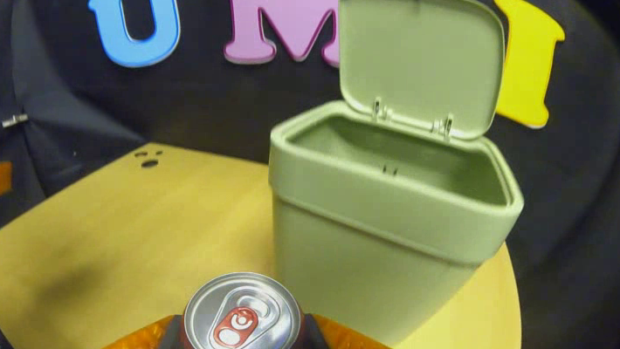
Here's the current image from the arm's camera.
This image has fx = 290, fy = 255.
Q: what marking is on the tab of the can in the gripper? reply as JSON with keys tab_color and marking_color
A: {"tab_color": "red", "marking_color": "white"}
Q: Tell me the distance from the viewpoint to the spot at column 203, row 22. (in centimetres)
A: 47.3
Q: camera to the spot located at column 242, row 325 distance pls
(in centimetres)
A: 10.8
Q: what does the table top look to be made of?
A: light wood or wood laminate
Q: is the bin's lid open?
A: yes, it's open
